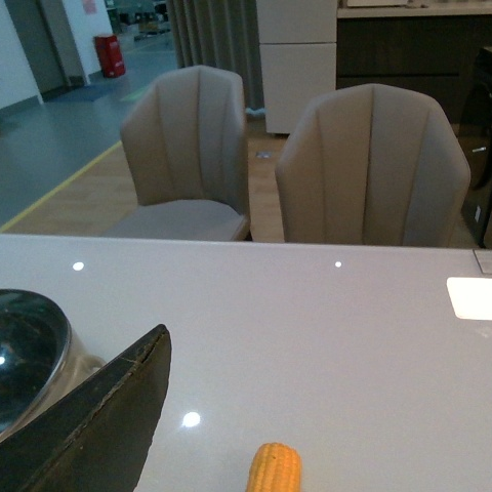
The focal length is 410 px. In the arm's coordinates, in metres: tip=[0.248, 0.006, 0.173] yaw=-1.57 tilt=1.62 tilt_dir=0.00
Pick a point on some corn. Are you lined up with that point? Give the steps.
Corn: at (276, 470)
Spot straight below the gripper: below the image
Offset right in the image ≈ -0.042 m
Offset up in the image ≈ 0.152 m
Image right, in the arm's axes = (cos(yaw), sin(yaw)) = (cos(-1.57), sin(-1.57)) = (0.001, -1.000)
Image up, in the arm's axes = (-sin(yaw), cos(yaw)) = (1.000, 0.001)
Move = offset right × image right + offset up × image up = -0.042 × (0.001, -1.000) + 0.152 × (1.000, 0.001) = (0.152, 0.042) m
Target = tip + move = (0.248, 0.006) + (0.152, 0.042) = (0.400, 0.048) m
Distance to move = √(0.152² + 0.042²) = 0.158 m
Lined up (within 0.02 m)? 0.158 ≥ 0.02, so no
